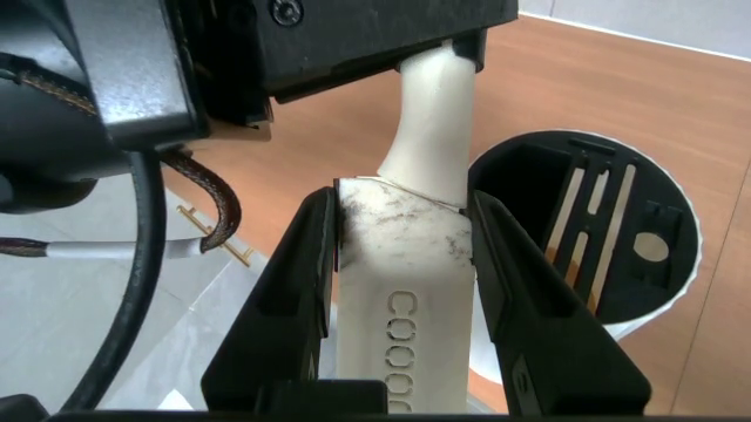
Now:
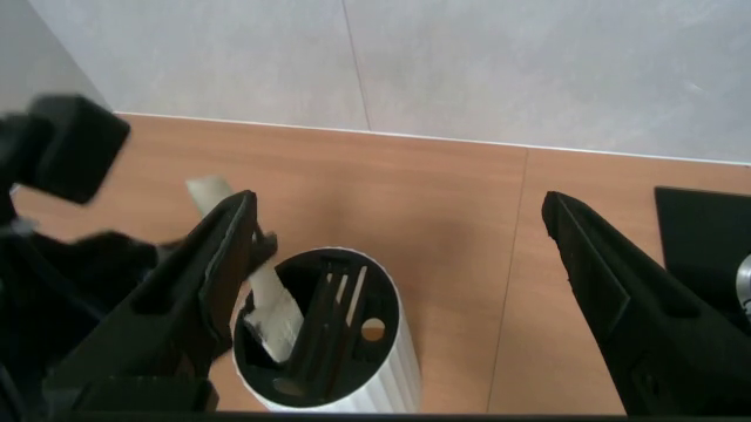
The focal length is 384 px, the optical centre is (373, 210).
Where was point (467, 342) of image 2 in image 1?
hidden
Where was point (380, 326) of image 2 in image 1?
[662, 247]
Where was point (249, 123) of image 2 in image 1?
out of view
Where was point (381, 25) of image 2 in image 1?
out of view
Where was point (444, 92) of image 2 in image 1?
out of view
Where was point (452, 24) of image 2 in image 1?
out of view
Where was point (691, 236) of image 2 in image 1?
out of view
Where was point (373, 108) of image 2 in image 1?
out of view
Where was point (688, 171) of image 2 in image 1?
out of view
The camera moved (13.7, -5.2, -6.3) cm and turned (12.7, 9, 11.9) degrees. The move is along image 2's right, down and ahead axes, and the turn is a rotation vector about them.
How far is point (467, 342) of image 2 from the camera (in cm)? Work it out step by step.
Same point in image 1: hidden, so can't triangulate
Depth ≈ 50.8 cm
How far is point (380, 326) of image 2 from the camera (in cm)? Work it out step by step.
Same point in image 1: (662, 247)
Lens distortion: small
Without the rotation = (662, 247) rotated by (-12.7, -9, -11.9) degrees = (593, 276)
Parallax in x = 593 − 380 = 213 px
Pixels from centre = 593 − 373 = 220 px
Depth = (focal length × move right − pixels from centre × move ahead) / parallax = (384 × 13.7 − 220 × (-6.3)) / 213 = (5260.8 − (-1386)) / 213 = 6646.8 / 213 = 31.2 cm
